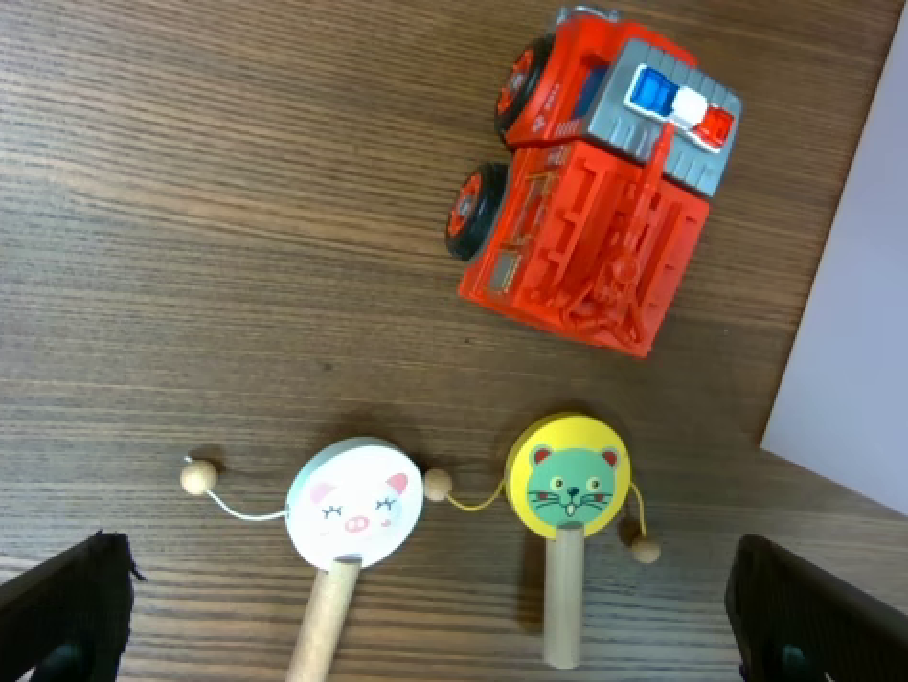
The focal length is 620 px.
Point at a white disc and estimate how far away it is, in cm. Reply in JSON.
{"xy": [359, 487], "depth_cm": 21.3}
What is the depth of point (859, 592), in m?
0.072
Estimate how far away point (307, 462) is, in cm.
22.5
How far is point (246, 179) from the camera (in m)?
0.204
